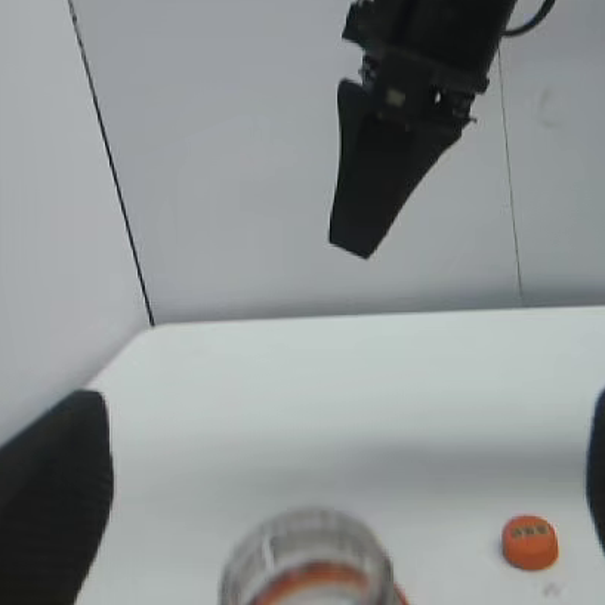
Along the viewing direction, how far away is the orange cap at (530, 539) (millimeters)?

~395 mm

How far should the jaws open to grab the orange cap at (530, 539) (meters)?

~0.028 m

